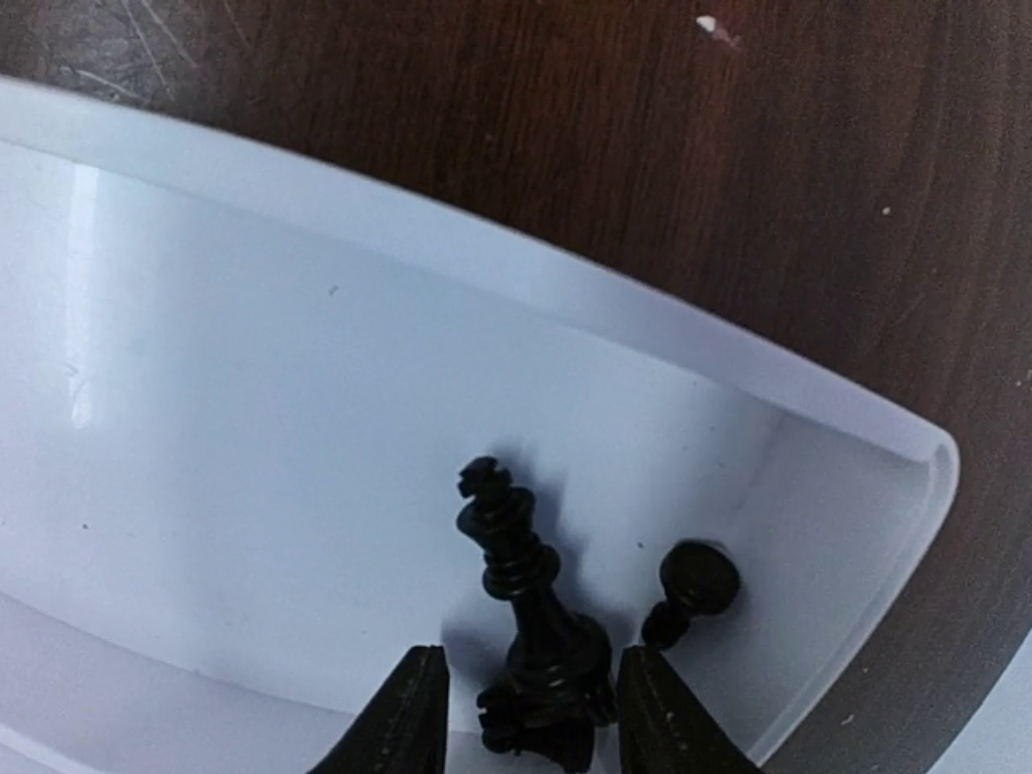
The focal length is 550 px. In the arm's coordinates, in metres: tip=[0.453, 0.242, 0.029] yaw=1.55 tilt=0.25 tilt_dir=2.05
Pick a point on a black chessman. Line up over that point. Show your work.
Black chessman: at (553, 694)
Going straight down, the gripper lands at: (533, 675)
Gap right in the picture ≈ 0.003 m
Gap up in the picture ≈ -0.001 m
Picture right, in the arm's axes = (cos(yaw), sin(yaw)) = (cos(1.55), sin(1.55)) = (0.021, 1.000)
Picture up, in the arm's axes = (-sin(yaw), cos(yaw)) = (-1.000, 0.021)
Move = gap right × picture right + gap up × picture up = 0.003 × (0.021, 1.000) + (-0.001) × (-1.000, 0.021) = (0.001, 0.003) m
Goal = tip + move = (0.453, 0.242) + (0.001, 0.003) = (0.454, 0.245) m
Distance to move = √(0.001² + 0.003²) = 0.003 m
Lined up to begin with (within 0.02 m)? 0.003 < 0.02, so yes
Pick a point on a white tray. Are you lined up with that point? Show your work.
White tray: at (263, 347)
Going straight down, the gripper lands at: (533, 675)
Gap right in the picture ≈ -0.038 m
Gap up in the picture ≈ 0.063 m
Picture right, in the arm's axes = (cos(yaw), sin(yaw)) = (cos(1.55), sin(1.55)) = (0.021, 1.000)
Picture up, in the arm's axes = (-sin(yaw), cos(yaw)) = (-1.000, 0.021)
Move = gap right × picture right + gap up × picture up = -0.038 × (0.021, 1.000) + 0.063 × (-1.000, 0.021) = (-0.064, -0.037) m
Goal = tip + move = (0.453, 0.242) + (-0.064, -0.037) = (0.389, 0.205) m
Distance to move = √((-0.064)² + (-0.037)²) = 0.074 m
Lined up (within 0.02 m)? 0.074 ≥ 0.02, so no
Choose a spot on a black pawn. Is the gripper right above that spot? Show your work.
Black pawn: at (700, 579)
Going straight down, the gripper lands at: (533, 675)
Gap right in the picture ≈ 0.034 m
Gap up in the picture ≈ 0.015 m
Picture right, in the arm's axes = (cos(yaw), sin(yaw)) = (cos(1.55), sin(1.55)) = (0.021, 1.000)
Picture up, in the arm's axes = (-sin(yaw), cos(yaw)) = (-1.000, 0.021)
Move = gap right × picture right + gap up × picture up = 0.034 × (0.021, 1.000) + 0.015 × (-1.000, 0.021) = (-0.014, 0.034) m
Goal = tip + move = (0.453, 0.242) + (-0.014, 0.034) = (0.439, 0.276) m
Distance to move = √((-0.014)² + 0.034²) = 0.037 m
Lined up (within 0.02 m)? 0.037 ≥ 0.02, so no
